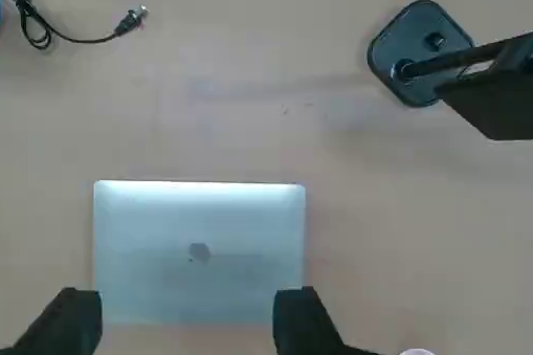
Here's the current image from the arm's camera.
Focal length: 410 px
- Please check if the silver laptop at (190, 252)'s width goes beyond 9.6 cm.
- yes
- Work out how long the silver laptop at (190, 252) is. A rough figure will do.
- 30 cm
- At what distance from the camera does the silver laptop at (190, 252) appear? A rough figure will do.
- 59 cm
